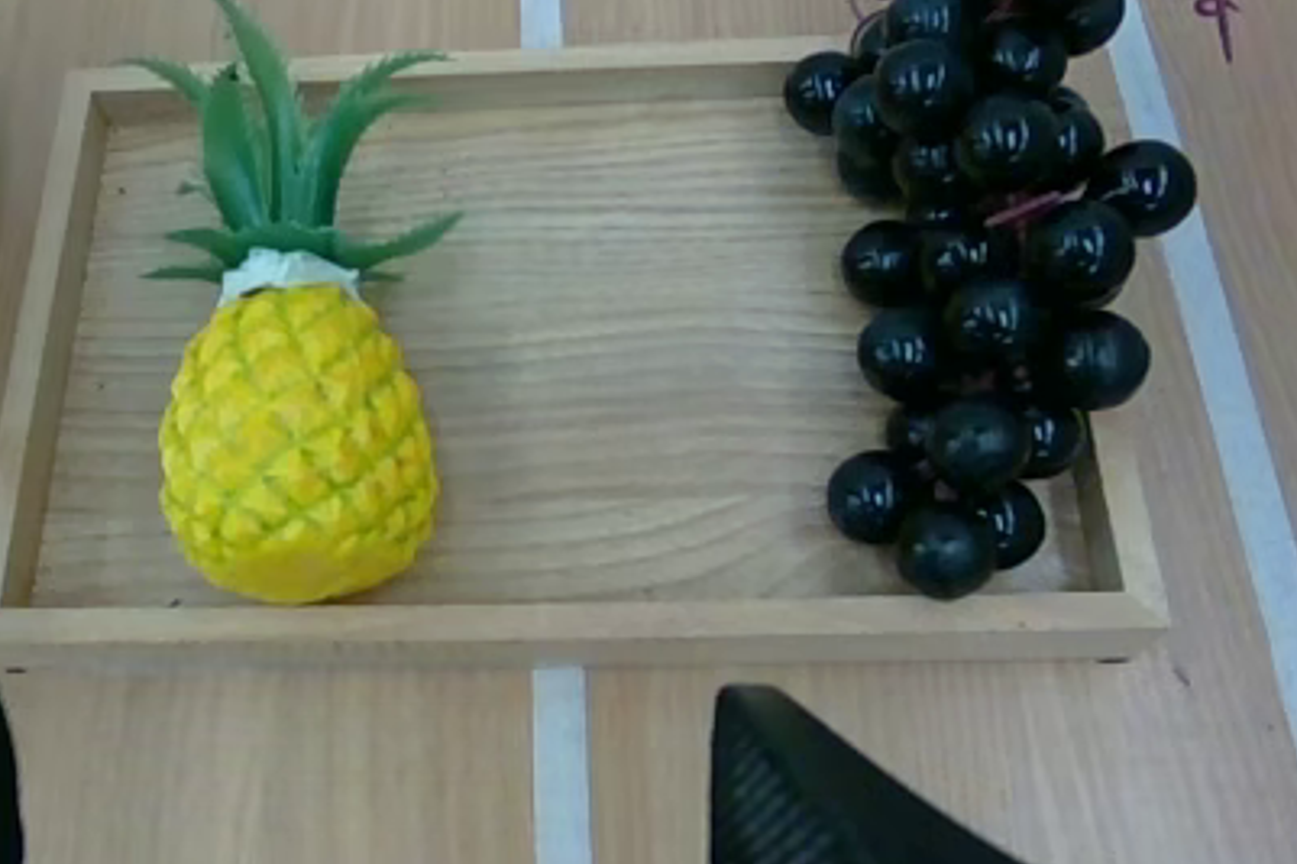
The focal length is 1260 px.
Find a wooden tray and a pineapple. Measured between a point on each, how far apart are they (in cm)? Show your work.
Wooden tray: pixel (629, 334), depth ≈ 31.6 cm
Pineapple: pixel (295, 435), depth ≈ 24.8 cm
Offset across the image ≈ 7.6 cm
Depth offset = 31.6 - 24.8 = 6.8 cm
Straight-line distance = sqrt(offset across the image^2 + depth offset^2) = sqrt(7.6^2 + 6.8^2) = 10.2 cm
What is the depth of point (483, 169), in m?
0.339
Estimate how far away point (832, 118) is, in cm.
30.0
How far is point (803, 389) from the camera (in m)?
0.306
